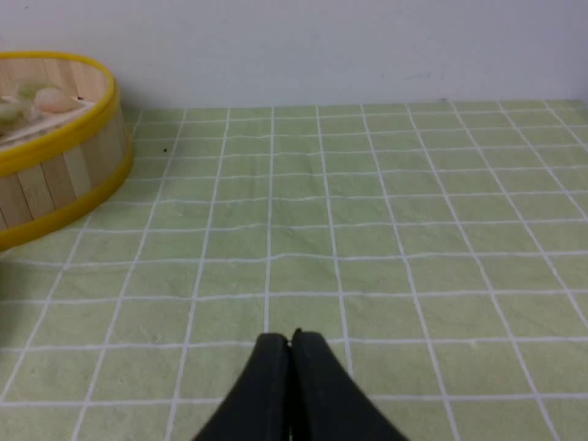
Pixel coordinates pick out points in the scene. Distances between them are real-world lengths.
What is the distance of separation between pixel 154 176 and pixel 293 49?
198mm

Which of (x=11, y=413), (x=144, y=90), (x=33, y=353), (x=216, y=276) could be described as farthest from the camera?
(x=144, y=90)

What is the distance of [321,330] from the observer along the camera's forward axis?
0.324m

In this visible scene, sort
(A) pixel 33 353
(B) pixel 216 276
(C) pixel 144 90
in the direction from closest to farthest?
(A) pixel 33 353 → (B) pixel 216 276 → (C) pixel 144 90

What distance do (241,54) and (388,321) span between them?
346 millimetres

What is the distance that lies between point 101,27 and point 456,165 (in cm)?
36.4

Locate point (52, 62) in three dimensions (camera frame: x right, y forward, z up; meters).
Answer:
(-0.228, 0.523, 0.150)

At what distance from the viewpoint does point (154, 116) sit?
0.587 m

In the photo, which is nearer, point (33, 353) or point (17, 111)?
point (33, 353)

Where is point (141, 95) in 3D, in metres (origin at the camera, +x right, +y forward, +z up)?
(-0.163, 0.591, 0.134)

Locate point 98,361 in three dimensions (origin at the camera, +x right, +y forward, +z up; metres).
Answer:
(-0.107, 0.301, -0.077)

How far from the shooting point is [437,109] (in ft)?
1.883

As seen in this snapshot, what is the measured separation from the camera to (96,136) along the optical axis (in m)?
0.410

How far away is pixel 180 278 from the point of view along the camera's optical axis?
14.22 inches

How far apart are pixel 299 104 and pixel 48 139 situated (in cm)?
29.3

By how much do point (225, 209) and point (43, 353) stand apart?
17.5cm

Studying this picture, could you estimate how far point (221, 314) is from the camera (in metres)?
0.333

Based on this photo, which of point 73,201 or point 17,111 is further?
point 17,111

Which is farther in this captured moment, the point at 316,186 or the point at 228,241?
the point at 316,186

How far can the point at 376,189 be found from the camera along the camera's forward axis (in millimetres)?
453

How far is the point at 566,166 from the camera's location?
47.2 cm

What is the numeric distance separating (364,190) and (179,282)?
17.5 cm

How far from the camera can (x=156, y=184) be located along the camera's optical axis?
466mm
